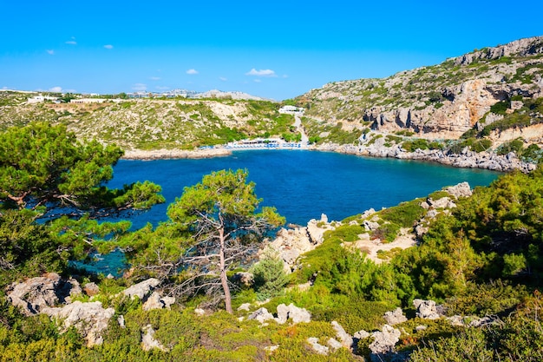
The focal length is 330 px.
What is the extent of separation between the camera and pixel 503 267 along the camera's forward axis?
39.7ft

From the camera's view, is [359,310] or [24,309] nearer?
[24,309]

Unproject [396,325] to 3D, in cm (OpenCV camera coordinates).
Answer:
(324, 375, 859)

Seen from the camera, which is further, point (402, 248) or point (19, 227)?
point (402, 248)

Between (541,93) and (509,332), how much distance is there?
260 ft

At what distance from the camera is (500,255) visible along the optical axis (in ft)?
44.3

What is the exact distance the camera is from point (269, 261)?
15609 mm

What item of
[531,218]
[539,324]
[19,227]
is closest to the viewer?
[539,324]

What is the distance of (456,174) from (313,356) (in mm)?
59428

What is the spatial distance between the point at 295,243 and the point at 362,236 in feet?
17.5

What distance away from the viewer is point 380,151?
3078 inches

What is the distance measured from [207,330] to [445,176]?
5670 centimetres

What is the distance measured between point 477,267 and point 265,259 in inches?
346

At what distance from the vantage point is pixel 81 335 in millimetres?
6629

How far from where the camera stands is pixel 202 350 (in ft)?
22.3

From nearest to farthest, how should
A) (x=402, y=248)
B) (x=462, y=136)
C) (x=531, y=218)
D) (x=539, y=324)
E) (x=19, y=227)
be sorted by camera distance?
1. (x=539, y=324)
2. (x=19, y=227)
3. (x=531, y=218)
4. (x=402, y=248)
5. (x=462, y=136)

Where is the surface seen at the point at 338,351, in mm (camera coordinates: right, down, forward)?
(1497, 3787, 7395)

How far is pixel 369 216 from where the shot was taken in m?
28.8

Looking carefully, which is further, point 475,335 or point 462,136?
point 462,136

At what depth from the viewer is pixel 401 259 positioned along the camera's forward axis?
48.2 ft

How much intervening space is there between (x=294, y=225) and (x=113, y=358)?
28.0 meters

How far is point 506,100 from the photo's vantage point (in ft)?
229

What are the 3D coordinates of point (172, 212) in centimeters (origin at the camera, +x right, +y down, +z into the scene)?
(-359, 113, 1201)
